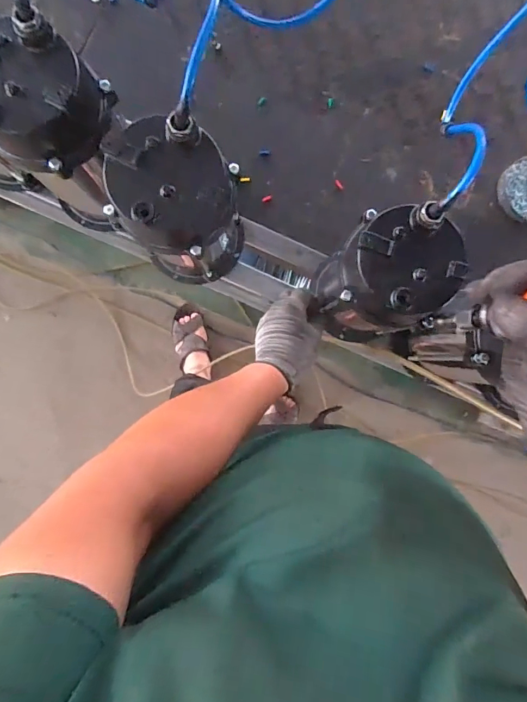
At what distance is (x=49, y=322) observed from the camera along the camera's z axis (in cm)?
133.7

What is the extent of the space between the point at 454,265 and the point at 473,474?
144.7cm

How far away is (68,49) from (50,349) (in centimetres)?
110.1

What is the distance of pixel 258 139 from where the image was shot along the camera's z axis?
2.102ft

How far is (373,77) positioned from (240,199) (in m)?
0.295

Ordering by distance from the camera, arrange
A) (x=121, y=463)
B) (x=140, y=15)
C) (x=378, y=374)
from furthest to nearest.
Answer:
(x=378, y=374), (x=140, y=15), (x=121, y=463)

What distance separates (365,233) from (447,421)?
129.6cm

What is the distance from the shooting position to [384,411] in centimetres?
152.9

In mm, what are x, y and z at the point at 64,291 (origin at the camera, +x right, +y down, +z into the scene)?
(-619, -192, 1349)

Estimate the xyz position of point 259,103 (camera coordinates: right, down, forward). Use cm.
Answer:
(-0.5, -39.2, 64.0)

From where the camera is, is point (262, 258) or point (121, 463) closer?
point (121, 463)

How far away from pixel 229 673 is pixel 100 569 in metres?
0.126

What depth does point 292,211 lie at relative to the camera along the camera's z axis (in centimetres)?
65.1

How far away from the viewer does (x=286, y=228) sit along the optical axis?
2.144 ft

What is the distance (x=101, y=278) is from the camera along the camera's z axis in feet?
4.426

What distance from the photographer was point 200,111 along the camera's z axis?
620 mm

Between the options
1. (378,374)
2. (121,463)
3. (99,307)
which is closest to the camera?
(121,463)

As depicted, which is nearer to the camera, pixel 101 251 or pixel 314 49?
pixel 314 49

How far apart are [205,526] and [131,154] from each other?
12.76 inches

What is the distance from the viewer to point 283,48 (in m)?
0.656

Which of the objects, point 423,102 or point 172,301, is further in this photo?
point 172,301

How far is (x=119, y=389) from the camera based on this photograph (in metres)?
1.342

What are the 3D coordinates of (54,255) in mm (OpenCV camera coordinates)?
(-663, -312, 1370)
